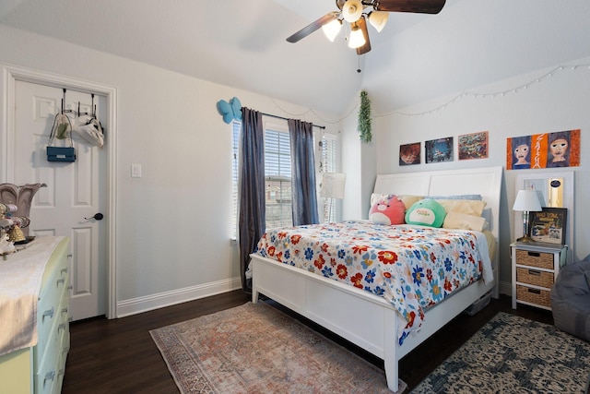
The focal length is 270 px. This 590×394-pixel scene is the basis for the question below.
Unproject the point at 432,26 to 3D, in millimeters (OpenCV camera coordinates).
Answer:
(1517, -1878, 2969)

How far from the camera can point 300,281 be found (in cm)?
224

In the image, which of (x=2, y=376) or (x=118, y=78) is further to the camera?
(x=118, y=78)

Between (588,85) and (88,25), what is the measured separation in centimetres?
454

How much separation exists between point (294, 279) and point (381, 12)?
7.32ft

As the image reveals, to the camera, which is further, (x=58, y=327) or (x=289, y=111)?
(x=289, y=111)

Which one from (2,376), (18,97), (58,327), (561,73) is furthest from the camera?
(561,73)

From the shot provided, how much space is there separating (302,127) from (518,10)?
2.46 metres

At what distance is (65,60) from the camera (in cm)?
228

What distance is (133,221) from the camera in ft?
8.51

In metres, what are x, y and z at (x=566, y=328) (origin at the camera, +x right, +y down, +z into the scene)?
(2.12, 1.03, 2.11)

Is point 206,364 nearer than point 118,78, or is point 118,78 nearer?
point 206,364

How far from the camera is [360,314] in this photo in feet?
5.70

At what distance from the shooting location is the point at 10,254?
4.16 feet

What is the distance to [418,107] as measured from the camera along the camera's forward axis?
12.5 ft

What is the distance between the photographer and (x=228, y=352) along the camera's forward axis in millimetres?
1920

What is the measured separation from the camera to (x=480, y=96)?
3.24 meters

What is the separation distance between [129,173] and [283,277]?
176cm

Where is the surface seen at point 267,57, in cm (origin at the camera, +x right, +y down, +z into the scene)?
(-31, -160, 309)

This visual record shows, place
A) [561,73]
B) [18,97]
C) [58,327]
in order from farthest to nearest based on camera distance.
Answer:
[561,73], [18,97], [58,327]

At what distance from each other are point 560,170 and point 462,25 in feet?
5.87

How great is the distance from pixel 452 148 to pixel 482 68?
94cm

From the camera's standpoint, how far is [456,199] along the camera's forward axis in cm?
313
